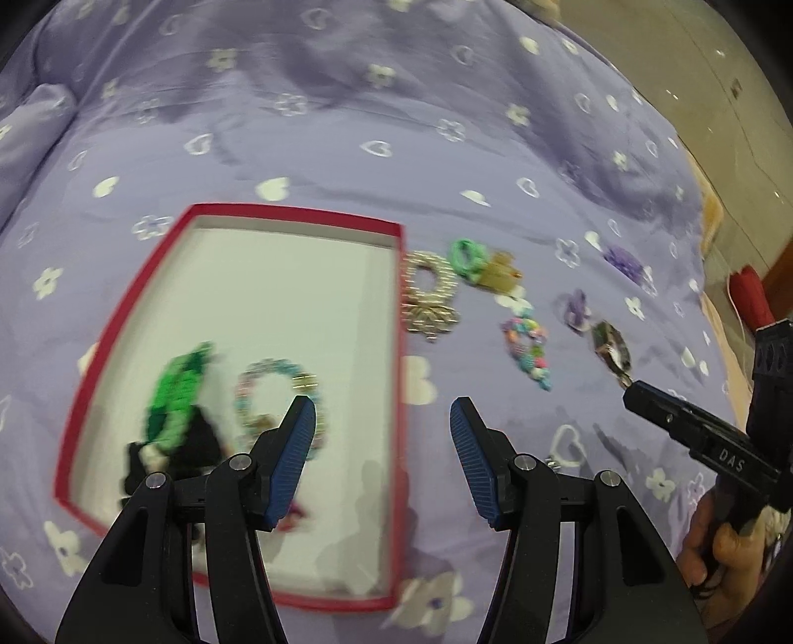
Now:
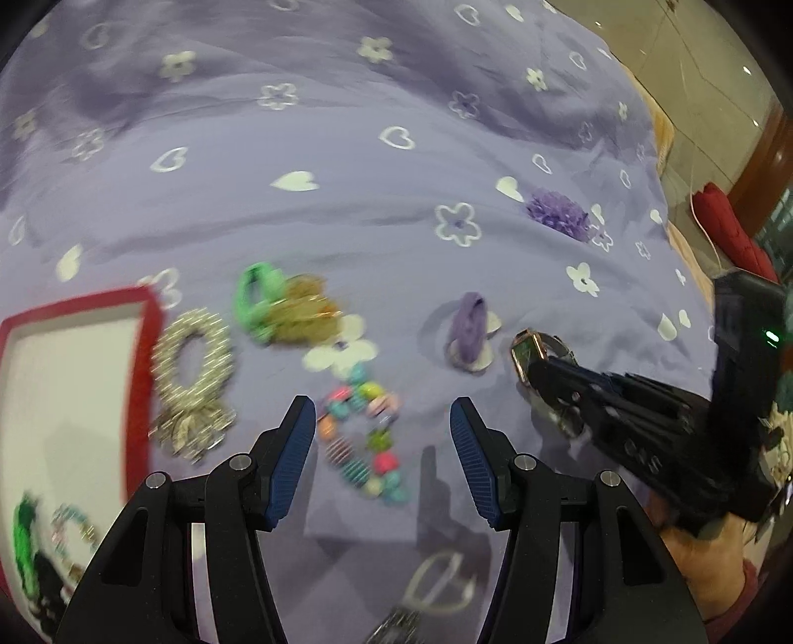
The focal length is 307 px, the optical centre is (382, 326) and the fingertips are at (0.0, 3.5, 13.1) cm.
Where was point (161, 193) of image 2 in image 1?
[374, 169]
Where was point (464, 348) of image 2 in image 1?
[577, 317]
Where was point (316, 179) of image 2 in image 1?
[486, 200]
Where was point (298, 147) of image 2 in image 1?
[470, 174]
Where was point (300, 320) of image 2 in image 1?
[502, 274]
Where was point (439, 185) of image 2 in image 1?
[552, 226]
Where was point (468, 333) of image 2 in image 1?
[579, 309]
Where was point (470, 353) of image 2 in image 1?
[579, 321]
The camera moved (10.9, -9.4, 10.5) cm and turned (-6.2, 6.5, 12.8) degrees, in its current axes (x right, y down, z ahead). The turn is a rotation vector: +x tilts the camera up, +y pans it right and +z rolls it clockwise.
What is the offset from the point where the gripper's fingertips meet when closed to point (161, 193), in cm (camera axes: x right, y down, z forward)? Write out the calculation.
Same point in image 1: (374, 169)
Lens distortion: too large to triangulate
Depth by eye ≈ 20.3 cm
Right of the camera ≈ -19.9 cm
Down from the camera ≈ -11.9 cm
Offset = (right, down, depth) − fingertips = (-19.9, -11.9, 20.3) − (0.0, 3.5, 13.1) = (-19.9, -15.4, 7.2) cm
Between the fingers? no
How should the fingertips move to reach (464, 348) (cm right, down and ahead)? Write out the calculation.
Same point in image 1: (577, 317)
Lens distortion: too large to triangulate
Depth by eye ≈ 18.0 cm
Right of the camera = (x − centre x) × depth / focal length = (464 − 382) × 18.0 / 307 = 4.8 cm
Down from the camera = (y − centre y) × depth / focal length = (348 − 326) × 18.0 / 307 = 1.3 cm
Offset = (right, down, depth) − fingertips = (4.8, 1.3, 18.0) − (0.0, 3.5, 13.1) = (4.8, -2.2, 4.9) cm
Between the fingers? no
